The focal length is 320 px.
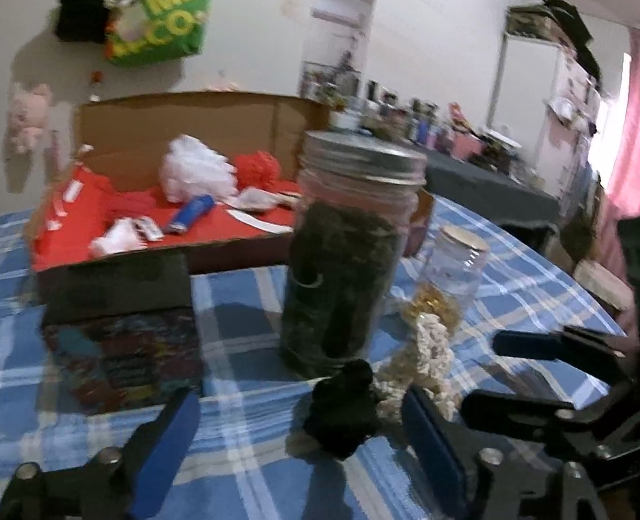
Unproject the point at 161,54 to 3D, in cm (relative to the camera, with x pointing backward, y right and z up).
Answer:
(-81.4, -50.0, 70.9)

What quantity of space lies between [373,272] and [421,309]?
9.8 centimetres

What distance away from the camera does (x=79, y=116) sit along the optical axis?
11.78 inches

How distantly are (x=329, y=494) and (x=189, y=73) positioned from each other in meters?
1.317

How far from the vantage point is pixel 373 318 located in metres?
0.166

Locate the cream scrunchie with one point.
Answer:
[425, 368]

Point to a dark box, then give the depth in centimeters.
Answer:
(121, 331), 10.5 centimeters

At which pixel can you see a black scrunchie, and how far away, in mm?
(344, 415), 129 mm

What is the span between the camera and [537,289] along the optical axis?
34.1 centimetres

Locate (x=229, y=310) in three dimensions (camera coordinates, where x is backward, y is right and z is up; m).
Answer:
(-0.208, -0.060, -0.033)

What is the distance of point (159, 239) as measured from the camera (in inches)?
10.94

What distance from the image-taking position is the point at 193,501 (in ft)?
0.318

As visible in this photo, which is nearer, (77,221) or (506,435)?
(506,435)

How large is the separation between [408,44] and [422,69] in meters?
0.164

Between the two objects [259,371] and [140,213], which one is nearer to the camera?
[259,371]

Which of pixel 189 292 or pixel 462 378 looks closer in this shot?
pixel 189 292

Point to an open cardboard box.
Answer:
(128, 131)

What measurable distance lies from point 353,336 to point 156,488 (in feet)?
0.401

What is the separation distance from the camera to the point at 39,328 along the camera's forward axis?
0.284ft

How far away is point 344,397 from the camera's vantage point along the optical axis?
13.6 centimetres

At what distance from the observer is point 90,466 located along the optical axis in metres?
0.052
